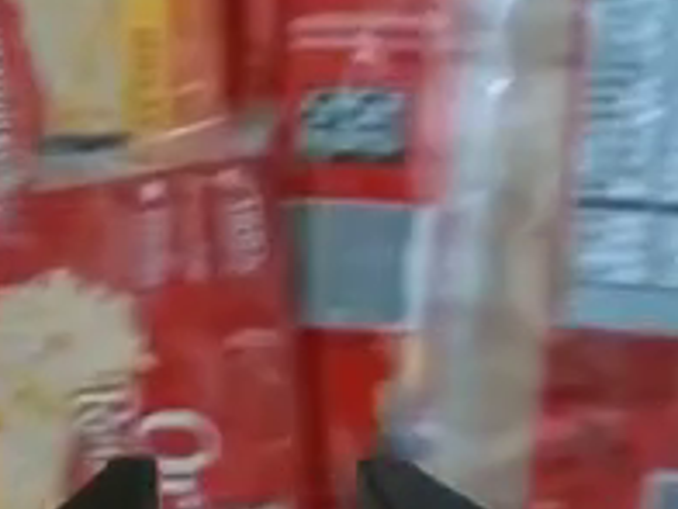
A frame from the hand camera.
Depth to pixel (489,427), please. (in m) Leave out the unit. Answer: 0.24
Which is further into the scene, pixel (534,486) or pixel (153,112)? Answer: pixel (153,112)
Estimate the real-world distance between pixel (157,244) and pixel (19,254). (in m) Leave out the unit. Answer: 0.04
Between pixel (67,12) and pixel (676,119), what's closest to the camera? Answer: pixel (676,119)
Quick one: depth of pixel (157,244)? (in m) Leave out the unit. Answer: 0.27
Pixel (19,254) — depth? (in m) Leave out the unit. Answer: 0.27
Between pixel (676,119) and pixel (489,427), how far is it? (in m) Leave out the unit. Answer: 0.07
